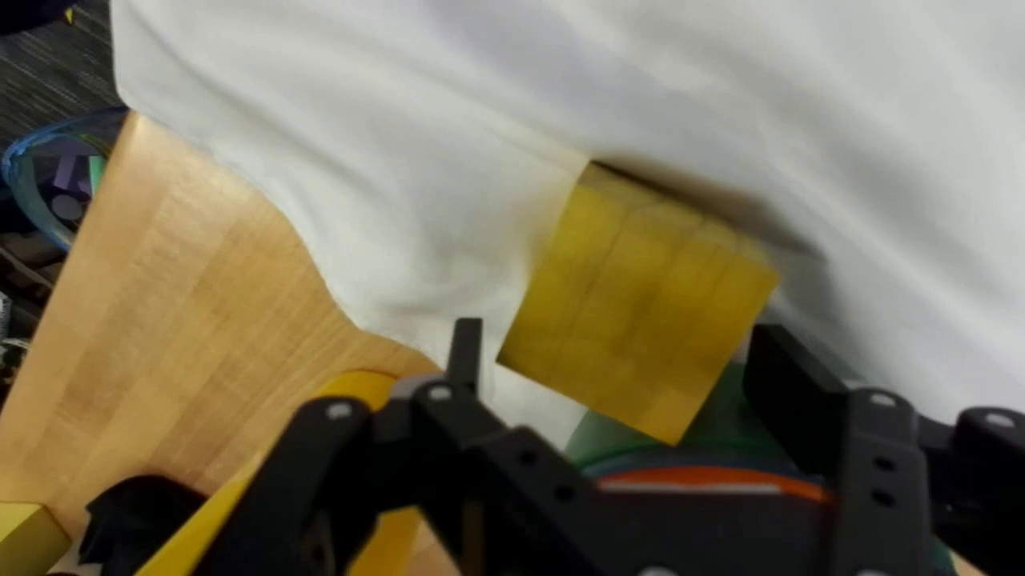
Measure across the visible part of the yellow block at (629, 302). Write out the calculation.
True span ≈ 5.0 cm
Edge pixels: (537, 257), (733, 354)
Span in pixels = √((733 − 537)² + (354 − 257)²) = 219 px
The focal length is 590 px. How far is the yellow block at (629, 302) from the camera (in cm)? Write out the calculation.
Distance = focal length × true span / span in pixels = 590 × 5.0 / 219 = 13.5 cm
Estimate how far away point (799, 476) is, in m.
0.135
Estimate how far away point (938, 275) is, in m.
0.163
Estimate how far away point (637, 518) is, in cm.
7.9
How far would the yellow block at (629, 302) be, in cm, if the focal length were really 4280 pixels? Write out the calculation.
Distance = focal length × true span / span in pixels = 4280 × 5.0 / 219 = 97.7 cm
